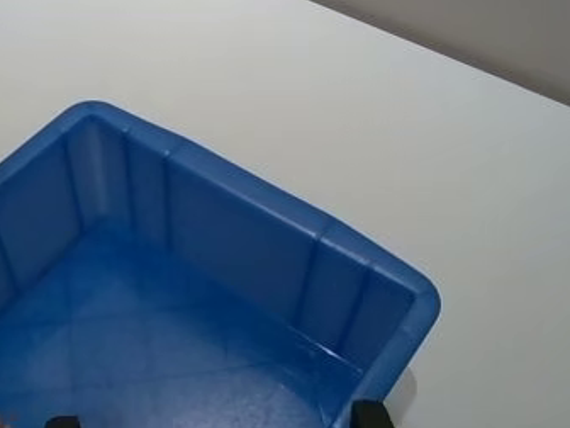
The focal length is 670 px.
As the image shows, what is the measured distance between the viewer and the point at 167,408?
28.2 centimetres

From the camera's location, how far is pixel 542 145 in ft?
1.395

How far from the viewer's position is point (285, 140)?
403mm

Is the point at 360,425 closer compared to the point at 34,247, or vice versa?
the point at 360,425

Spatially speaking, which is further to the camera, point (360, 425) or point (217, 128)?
point (217, 128)

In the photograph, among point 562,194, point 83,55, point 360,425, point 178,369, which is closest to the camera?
point 360,425

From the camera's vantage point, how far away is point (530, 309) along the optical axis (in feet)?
1.138

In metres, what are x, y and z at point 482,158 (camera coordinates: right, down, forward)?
(0.114, -0.032, 0.412)

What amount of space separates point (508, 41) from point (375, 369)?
0.302 meters

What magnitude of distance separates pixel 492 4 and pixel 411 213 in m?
0.161

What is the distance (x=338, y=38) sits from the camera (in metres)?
0.470

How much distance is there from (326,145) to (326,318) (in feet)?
0.461

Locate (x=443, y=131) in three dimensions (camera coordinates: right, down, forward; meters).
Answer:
(0.094, -0.049, 0.422)

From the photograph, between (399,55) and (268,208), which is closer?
(268,208)

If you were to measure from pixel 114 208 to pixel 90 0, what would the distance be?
0.207 m

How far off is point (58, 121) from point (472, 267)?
21.9cm

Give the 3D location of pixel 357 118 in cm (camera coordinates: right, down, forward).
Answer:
(4.3, -5.8, 42.2)

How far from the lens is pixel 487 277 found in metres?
0.356

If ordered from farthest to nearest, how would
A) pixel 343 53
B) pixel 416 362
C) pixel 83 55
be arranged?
pixel 343 53
pixel 83 55
pixel 416 362

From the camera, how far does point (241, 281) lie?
31.1 cm

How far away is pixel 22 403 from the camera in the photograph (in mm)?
272

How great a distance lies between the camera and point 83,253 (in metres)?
0.324

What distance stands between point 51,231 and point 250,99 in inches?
6.50
